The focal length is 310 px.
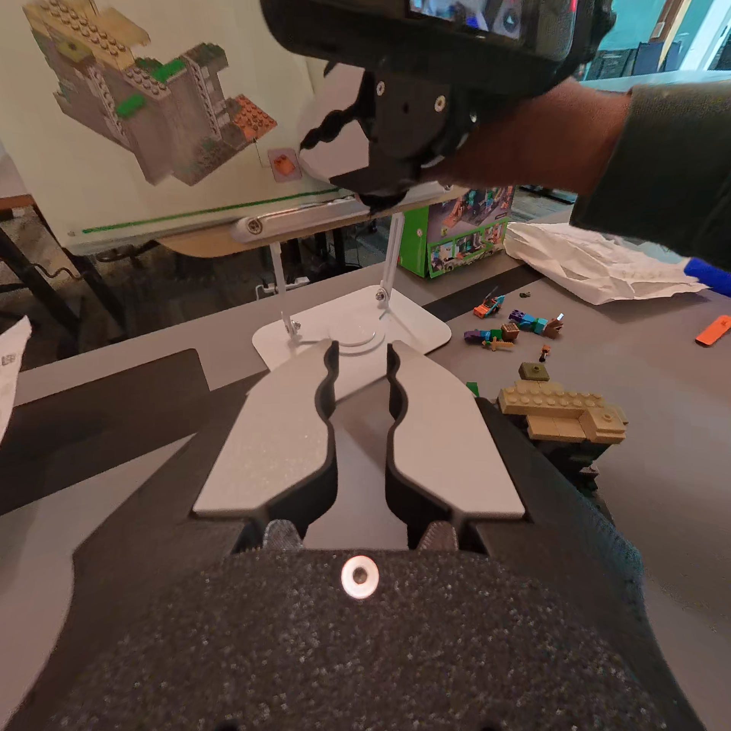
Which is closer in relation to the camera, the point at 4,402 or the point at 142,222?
the point at 142,222

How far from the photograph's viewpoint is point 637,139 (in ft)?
0.459

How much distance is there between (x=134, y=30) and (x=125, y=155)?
0.066 meters

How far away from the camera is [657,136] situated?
0.447ft

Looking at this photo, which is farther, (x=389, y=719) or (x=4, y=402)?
(x=4, y=402)

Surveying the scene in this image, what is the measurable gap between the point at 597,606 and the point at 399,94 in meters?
0.204

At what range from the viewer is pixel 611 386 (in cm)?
33.5

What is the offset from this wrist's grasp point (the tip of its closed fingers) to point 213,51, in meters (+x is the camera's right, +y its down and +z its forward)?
(-0.093, -0.186, 0.047)

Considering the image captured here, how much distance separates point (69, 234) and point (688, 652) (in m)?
0.460

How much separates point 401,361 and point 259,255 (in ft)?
7.323

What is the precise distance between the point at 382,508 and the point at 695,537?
0.236 meters

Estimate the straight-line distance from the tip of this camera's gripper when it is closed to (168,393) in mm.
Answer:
297

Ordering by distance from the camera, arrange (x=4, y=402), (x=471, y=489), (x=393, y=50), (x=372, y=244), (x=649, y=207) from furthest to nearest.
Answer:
1. (x=372, y=244)
2. (x=4, y=402)
3. (x=649, y=207)
4. (x=393, y=50)
5. (x=471, y=489)

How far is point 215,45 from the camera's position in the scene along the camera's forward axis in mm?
191

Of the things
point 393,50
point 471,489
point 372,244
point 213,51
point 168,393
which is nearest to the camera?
point 471,489

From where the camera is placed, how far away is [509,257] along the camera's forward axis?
552 mm

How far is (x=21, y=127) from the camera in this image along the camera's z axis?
0.565ft

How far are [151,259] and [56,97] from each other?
238.7cm

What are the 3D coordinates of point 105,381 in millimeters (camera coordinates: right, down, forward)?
(-300, 19, 354)

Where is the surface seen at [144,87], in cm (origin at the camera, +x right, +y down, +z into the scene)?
(-13.3, -16.7, 18.4)

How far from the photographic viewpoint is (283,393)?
0.308ft

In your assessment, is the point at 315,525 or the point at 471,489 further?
the point at 315,525

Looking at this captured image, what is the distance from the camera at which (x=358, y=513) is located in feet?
0.813

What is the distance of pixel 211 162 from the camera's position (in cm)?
20.3

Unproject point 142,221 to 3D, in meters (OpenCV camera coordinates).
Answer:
(-0.145, -0.094, 0.200)

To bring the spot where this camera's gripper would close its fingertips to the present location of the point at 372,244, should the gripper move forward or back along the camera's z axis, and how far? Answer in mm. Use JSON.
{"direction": "forward", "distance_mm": 2079}

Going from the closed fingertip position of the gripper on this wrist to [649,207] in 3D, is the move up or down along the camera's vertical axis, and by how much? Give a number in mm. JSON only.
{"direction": "up", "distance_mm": 69}
